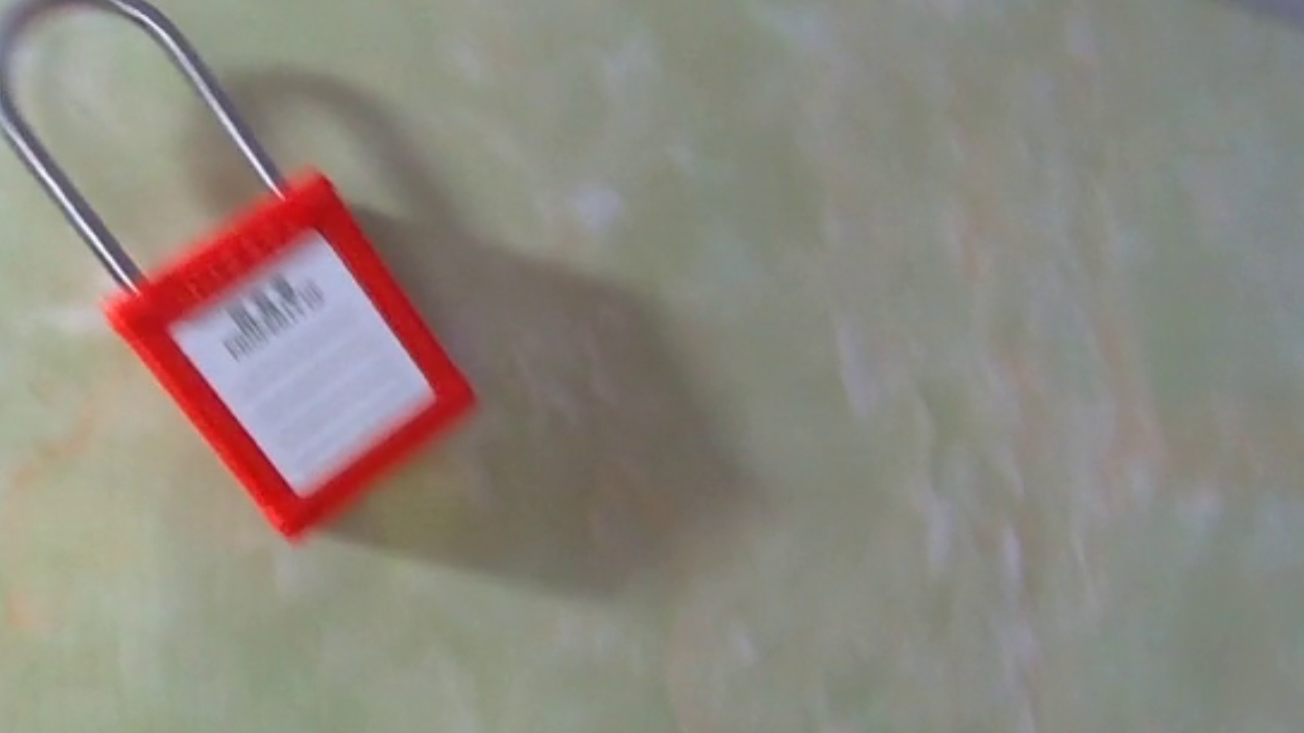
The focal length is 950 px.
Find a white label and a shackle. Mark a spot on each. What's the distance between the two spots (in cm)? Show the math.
White label: pixel (293, 348), depth ≈ 14.2 cm
Shackle: pixel (44, 1), depth ≈ 14.0 cm
Difference in the image plane ≈ 6.4 cm
Depth difference = 14.2 − 14.0 = 0.2 cm
Total distance = √(difference in the image plane² + depth difference²) = √(6.4² + 0.2²) = 6.4 cm
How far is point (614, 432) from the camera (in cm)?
18.6
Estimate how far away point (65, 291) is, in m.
0.15
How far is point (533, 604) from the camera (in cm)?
18.4
